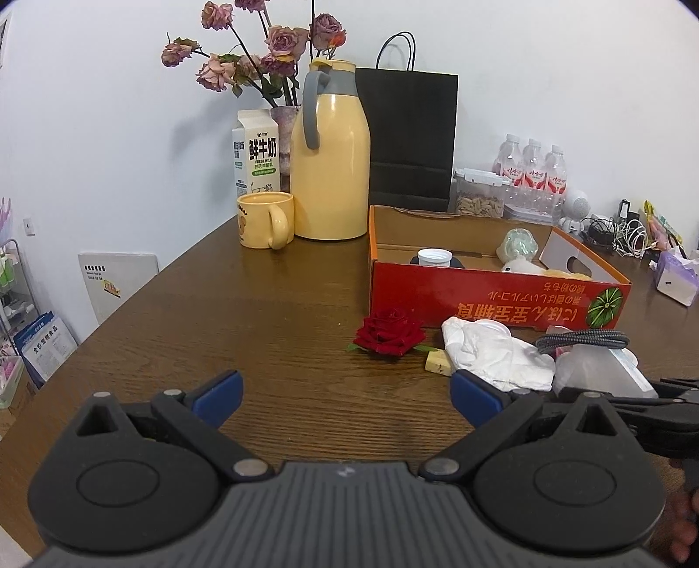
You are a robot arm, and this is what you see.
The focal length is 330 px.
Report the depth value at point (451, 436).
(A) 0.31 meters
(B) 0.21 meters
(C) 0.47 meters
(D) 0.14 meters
(B)
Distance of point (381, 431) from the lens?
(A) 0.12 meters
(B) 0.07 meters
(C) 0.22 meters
(C)
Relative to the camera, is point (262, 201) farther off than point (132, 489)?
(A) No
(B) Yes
(B)
